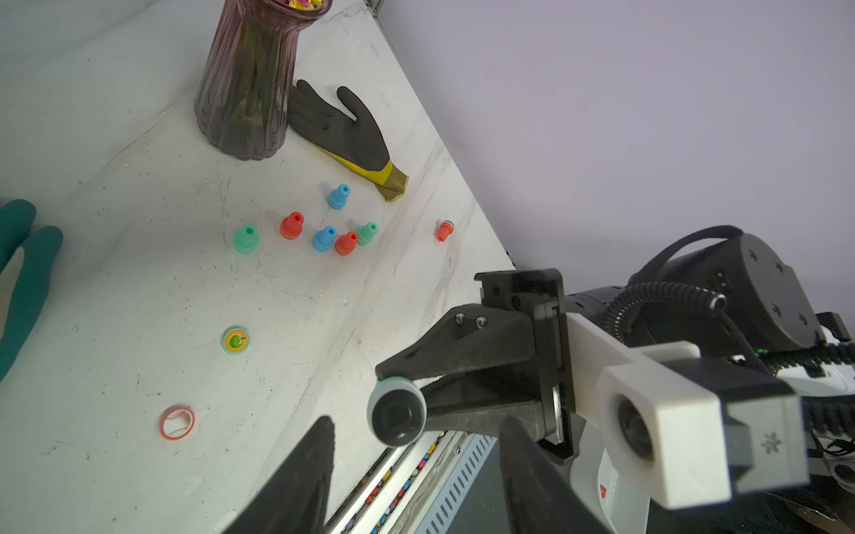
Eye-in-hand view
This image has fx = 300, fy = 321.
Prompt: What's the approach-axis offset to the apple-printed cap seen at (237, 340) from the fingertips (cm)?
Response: 20.2 centimetres

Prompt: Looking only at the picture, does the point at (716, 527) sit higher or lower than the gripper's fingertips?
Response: Lower

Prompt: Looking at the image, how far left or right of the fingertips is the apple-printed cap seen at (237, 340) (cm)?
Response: Left 20.5 centimetres

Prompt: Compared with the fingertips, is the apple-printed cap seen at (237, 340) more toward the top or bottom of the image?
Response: Top

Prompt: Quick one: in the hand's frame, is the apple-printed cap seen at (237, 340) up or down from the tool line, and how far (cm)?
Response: Down 13.6 centimetres

